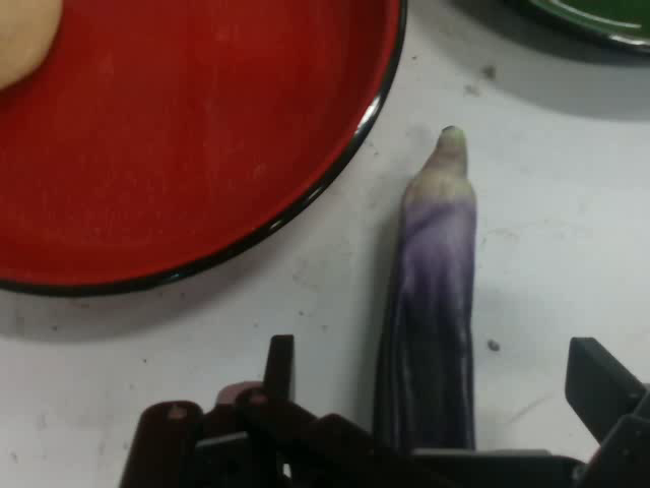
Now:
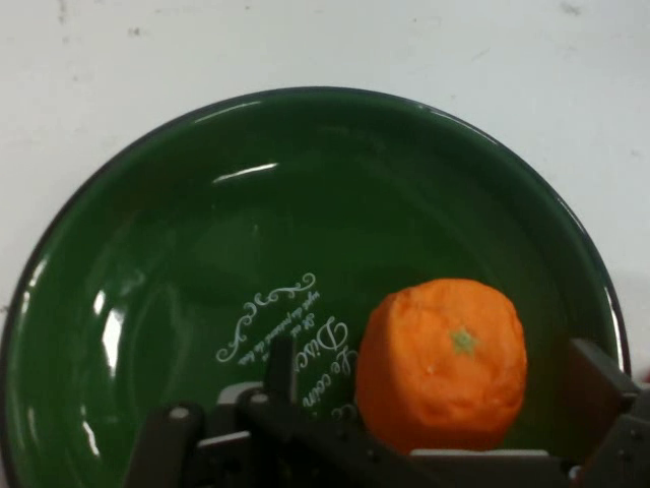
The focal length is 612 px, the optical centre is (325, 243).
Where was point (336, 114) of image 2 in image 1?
out of view
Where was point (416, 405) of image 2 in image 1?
out of view
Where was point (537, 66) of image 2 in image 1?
out of view
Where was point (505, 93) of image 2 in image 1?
out of view
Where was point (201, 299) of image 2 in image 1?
out of view
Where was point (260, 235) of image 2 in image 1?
out of view
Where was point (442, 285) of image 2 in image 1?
out of view
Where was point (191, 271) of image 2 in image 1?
out of view
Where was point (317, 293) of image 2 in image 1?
out of view
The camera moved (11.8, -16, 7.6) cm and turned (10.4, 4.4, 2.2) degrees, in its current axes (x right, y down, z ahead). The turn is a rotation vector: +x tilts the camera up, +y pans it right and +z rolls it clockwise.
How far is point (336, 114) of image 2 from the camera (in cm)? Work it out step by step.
Match in image 1: out of view, so can't triangulate
Depth ≈ 26.9 cm
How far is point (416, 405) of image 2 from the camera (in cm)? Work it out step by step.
Match in image 1: out of view, so can't triangulate
Depth ≈ 19.0 cm
